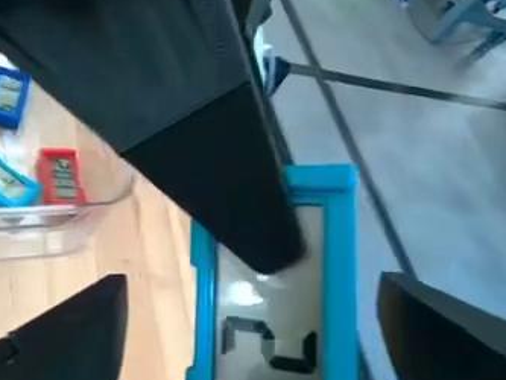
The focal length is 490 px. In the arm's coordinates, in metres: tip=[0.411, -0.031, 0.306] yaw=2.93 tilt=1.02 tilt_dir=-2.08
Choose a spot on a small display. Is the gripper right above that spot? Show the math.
Small display: at (263, 351)
Where the gripper would land: (259, 296)
Gap right in the image ≈ 0.000 m
Gap up in the image ≈ -0.013 m
Image right, in the arm's axes = (cos(yaw), sin(yaw)) = (cos(2.93), sin(2.93)) = (-0.978, 0.210)
Image up, in the arm's axes = (-sin(yaw), cos(yaw)) = (-0.210, -0.978)
Move = gap right × image right + gap up × image up = 0.000 × (-0.978, 0.210) + (-0.013) × (-0.210, -0.978) = (0.003, 0.013) m
Goal = tip + move = (0.411, -0.031) + (0.003, 0.013) = (0.414, -0.018) m
Distance to move = √(0.003² + 0.013²) = 0.013 m
Lined up (within 0.02 m)? 0.013 < 0.02, so yes
